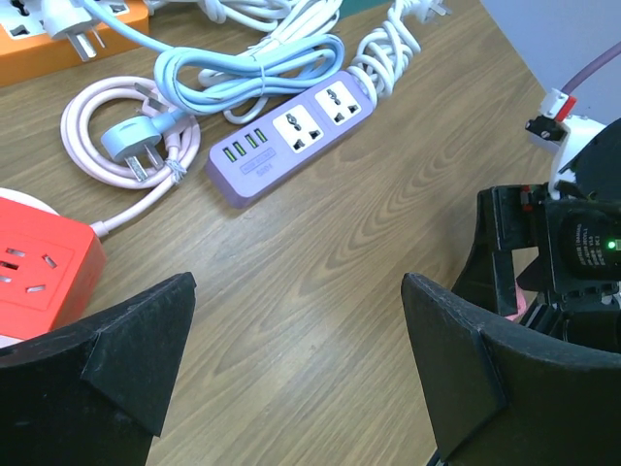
Prompt: Farther from the gripper's fingertips: the red socket block at pixel (39,277) or the light blue plug?
Response: The light blue plug

Prompt: Destination is the red socket block at pixel (39,277). Moving the purple power strip there: closer to the camera or farther from the camera?
Response: Closer

Prompt: To get the red socket block at pixel (39,277) over to the purple power strip, would it have to go right or left in the image?
Response: Right

Prompt: If the red socket block at pixel (39,277) were slid to the purple power strip, which way would it move in the image, down or up?
Response: Up

